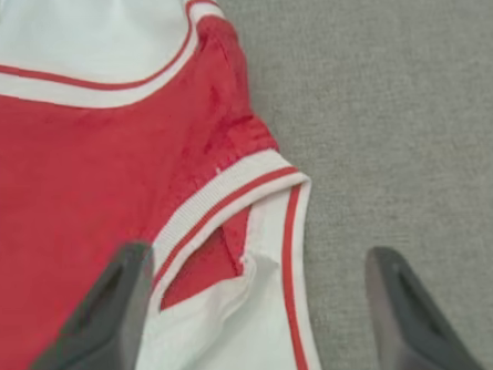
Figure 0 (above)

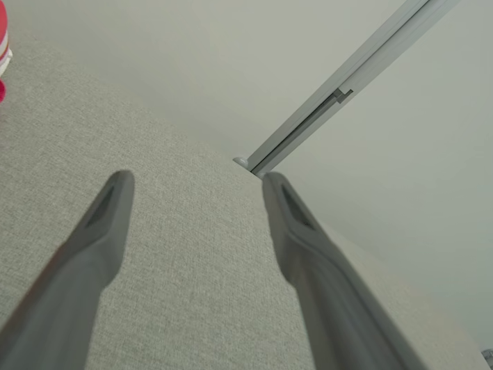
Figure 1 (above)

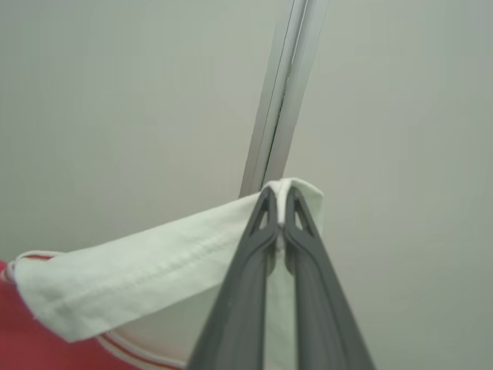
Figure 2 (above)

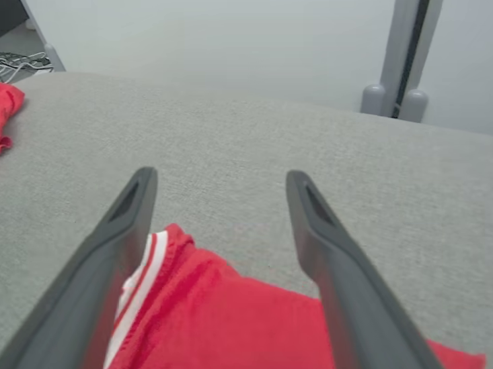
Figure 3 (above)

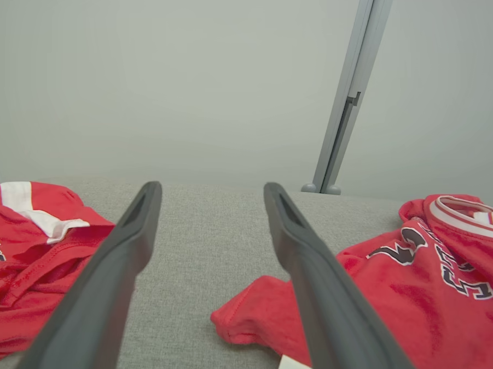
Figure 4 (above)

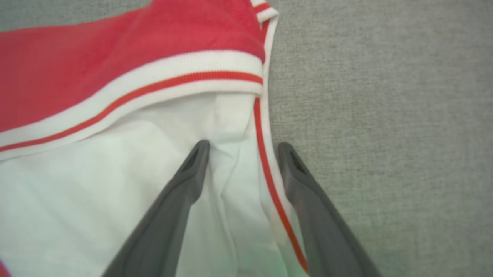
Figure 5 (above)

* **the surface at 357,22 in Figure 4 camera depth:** 0.595 metres
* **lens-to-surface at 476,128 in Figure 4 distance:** 0.721 metres
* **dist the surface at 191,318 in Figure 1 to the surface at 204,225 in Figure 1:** 0.093 metres
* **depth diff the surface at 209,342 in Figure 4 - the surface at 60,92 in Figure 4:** -0.415 metres
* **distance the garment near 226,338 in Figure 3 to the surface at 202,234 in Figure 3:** 0.095 metres
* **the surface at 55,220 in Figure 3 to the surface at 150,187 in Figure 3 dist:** 0.247 metres
